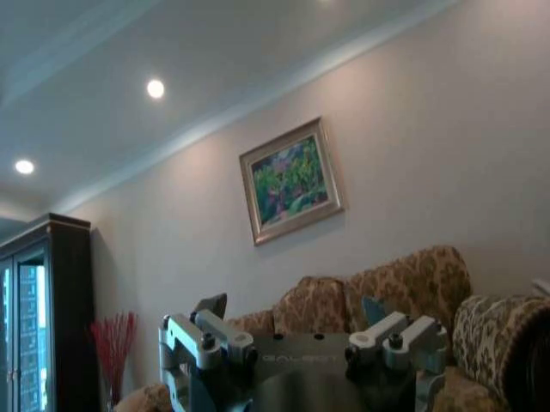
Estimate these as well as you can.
**Question:** Calculate the distance from the surface at (216, 48) to the surface at (24, 202). Answer in cm. Tell me briefly.
**Answer:** Best guess: 277 cm.

**Question:** Calculate the distance from the surface at (79, 378) to the surface at (501, 178). Answer in cm. Tell me briefly.
**Answer:** Best guess: 367 cm.

**Question:** Calculate the distance from the surface at (104, 88) to the surface at (526, 247). Answer in cm. Tell me briefly.
**Answer:** Best guess: 326 cm.

**Question:** Estimate depth: the surface at (506, 115). Answer in cm. Tell me briefly.
**Answer:** Around 201 cm.

